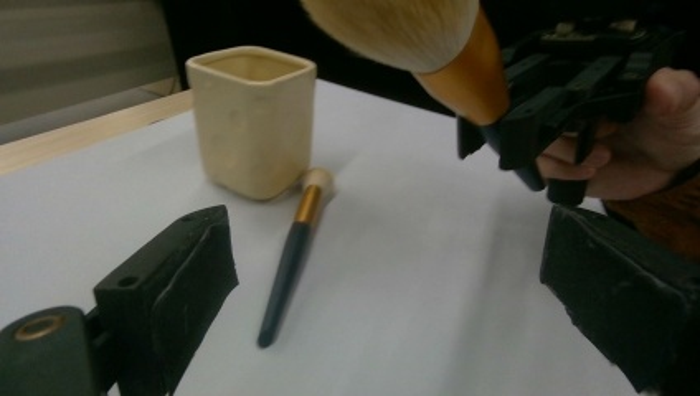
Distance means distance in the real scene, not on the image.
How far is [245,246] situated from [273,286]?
51mm

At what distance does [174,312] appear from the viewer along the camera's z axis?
0.220ft

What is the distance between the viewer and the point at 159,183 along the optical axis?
0.32m

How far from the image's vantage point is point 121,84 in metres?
1.42

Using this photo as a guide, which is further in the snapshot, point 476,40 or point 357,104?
point 357,104

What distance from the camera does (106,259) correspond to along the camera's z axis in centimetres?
24.6

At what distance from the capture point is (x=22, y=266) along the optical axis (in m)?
0.23

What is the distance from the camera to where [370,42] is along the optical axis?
0.280ft

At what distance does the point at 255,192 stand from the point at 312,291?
0.11 meters

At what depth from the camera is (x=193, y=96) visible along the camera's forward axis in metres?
0.28

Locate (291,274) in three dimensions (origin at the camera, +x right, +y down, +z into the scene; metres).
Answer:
(-0.040, 0.052, 0.244)

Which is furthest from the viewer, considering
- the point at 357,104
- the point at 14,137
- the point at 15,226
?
the point at 14,137

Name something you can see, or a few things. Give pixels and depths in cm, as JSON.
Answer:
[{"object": "large brush", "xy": [461, 75], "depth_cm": 10.9}, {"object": "cream square cup", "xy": [251, 119], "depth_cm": 26.6}, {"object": "small dark-handled brush", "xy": [289, 264], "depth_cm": 24.9}]

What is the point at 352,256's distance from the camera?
0.28 metres

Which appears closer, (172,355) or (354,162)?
(172,355)

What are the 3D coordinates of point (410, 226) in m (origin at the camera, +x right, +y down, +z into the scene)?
(0.053, 0.025, 0.317)

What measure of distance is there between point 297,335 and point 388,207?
6.14 inches

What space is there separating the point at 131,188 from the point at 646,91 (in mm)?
361
